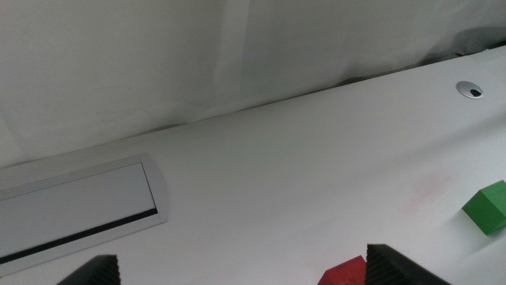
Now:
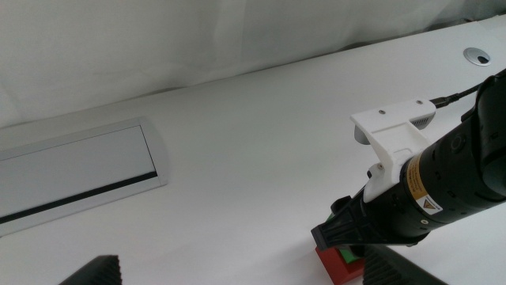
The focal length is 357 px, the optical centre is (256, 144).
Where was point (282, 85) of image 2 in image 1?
[281, 121]
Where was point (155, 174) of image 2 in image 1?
[155, 211]
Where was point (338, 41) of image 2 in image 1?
[334, 77]
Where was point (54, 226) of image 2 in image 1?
[53, 267]
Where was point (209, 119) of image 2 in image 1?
[209, 155]
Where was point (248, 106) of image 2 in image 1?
[248, 141]
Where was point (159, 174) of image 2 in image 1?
[159, 211]
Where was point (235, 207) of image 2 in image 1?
[235, 244]
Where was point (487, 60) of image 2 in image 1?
[479, 93]
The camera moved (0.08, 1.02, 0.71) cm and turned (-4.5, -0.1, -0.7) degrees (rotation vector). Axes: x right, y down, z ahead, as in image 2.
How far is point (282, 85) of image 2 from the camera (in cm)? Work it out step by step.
Same point in image 1: (281, 121)
Lens distortion: small
With the camera's turn undone = (281, 121) rotated by (4.5, 0.1, 0.7) degrees = (282, 93)
Parallax in y = 93 - 85 = 8 px, too small to triangulate
Estimated depth: about 56.3 cm
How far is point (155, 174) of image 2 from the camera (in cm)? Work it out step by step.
Same point in image 1: (155, 211)
Lens distortion: small
With the camera's turn undone = (155, 211) rotated by (4.5, 0.1, 0.7) degrees = (156, 181)
Parallax in y = 181 - 174 = 7 px, too small to triangulate
Estimated depth: about 47.7 cm
